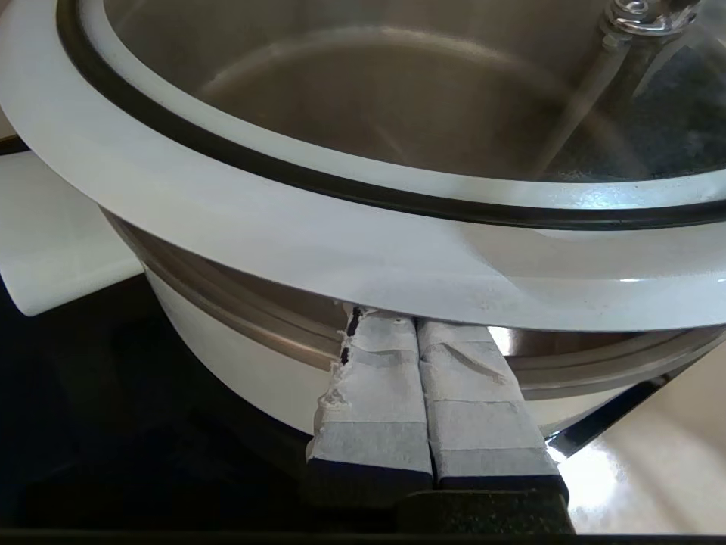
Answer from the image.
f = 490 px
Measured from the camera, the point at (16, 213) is 18 cm away.
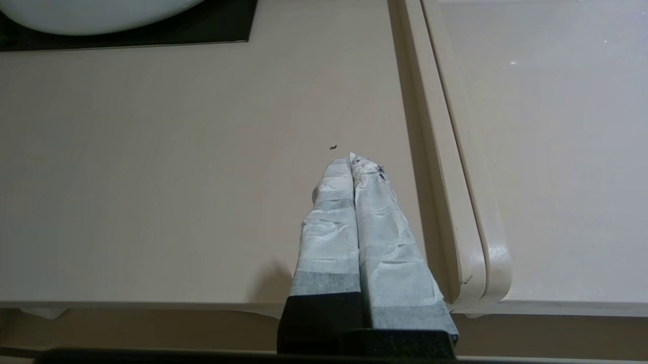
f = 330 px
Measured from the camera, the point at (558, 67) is 27 cm away.
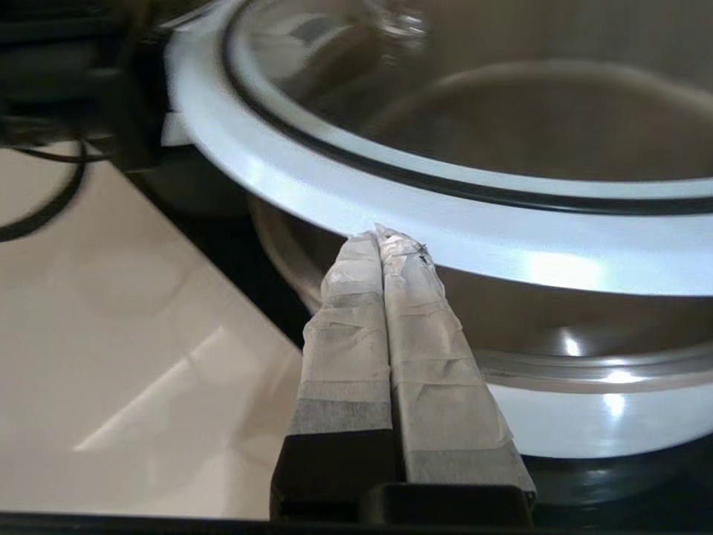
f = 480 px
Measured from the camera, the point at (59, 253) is 44 cm away.
